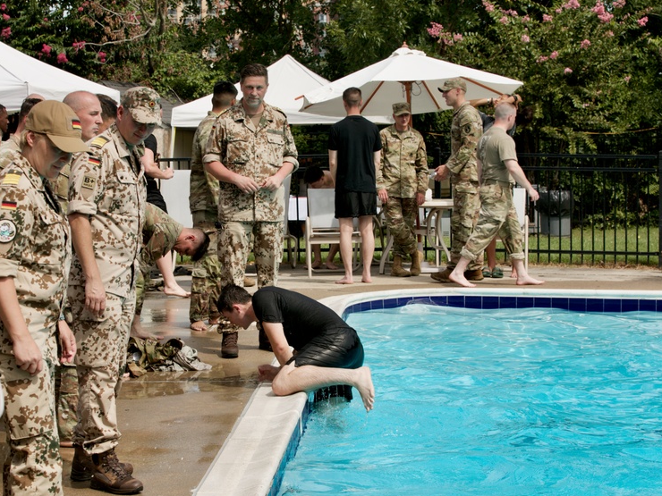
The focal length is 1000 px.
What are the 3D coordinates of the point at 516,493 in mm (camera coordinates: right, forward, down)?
(1082, 5835, 1435)

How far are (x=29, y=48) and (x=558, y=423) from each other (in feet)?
64.1

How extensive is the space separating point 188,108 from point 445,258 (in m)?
4.71

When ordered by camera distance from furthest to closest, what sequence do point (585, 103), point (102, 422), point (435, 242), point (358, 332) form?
point (585, 103) > point (435, 242) > point (358, 332) > point (102, 422)

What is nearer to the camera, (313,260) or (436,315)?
(436,315)

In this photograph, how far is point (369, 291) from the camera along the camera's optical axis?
10988 mm

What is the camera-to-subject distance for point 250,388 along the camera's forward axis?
6856mm

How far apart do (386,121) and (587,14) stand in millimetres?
4345

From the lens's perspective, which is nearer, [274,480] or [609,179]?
[274,480]

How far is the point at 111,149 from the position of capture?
4.91 metres

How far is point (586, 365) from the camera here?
351 inches

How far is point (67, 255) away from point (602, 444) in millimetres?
4193

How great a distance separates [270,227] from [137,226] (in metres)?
2.90

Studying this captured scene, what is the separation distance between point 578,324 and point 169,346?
15.8 ft

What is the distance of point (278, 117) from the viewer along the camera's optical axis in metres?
7.94

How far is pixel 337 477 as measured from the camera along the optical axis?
5856 millimetres

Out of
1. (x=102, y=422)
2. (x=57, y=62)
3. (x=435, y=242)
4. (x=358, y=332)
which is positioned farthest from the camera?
(x=57, y=62)

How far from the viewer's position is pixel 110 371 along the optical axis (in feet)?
15.7

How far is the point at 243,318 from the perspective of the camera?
6.69 metres

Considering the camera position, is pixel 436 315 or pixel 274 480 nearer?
pixel 274 480

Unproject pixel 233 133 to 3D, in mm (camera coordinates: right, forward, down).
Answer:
(-757, 7776, -893)

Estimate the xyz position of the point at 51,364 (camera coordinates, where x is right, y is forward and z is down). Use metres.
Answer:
(-1.09, 3.86, 0.45)

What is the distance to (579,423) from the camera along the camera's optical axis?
7258mm
